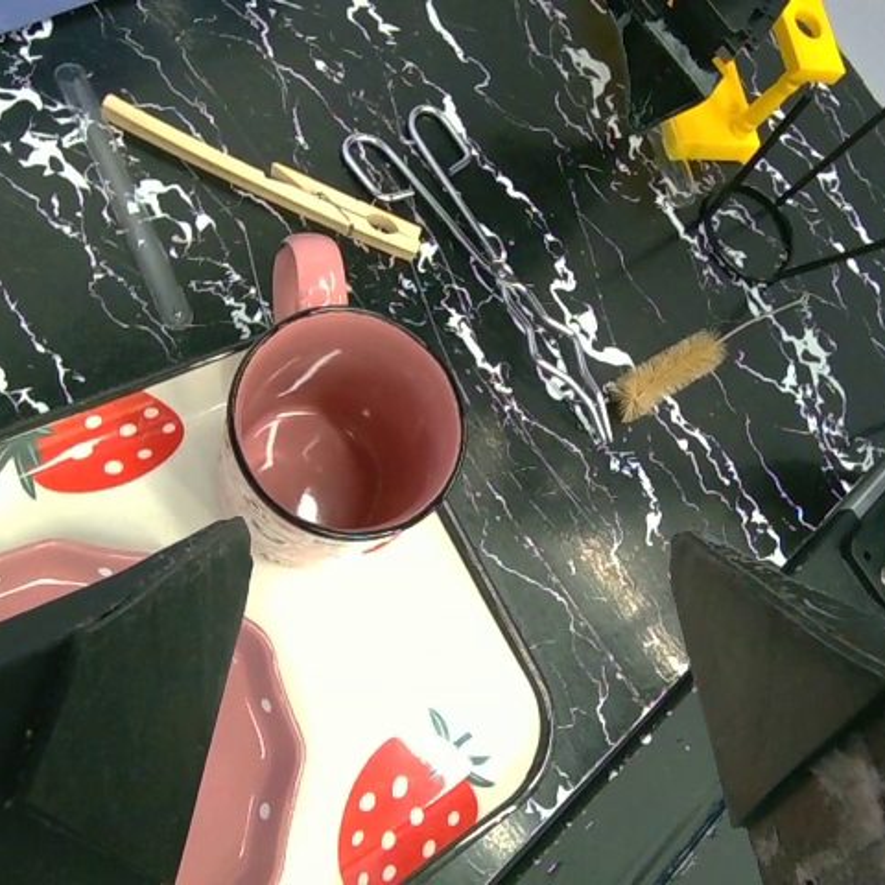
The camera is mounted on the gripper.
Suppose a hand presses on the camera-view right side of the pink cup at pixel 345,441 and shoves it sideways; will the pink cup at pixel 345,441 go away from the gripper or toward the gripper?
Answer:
away from the gripper
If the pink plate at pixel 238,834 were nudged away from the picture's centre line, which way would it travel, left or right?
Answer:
left
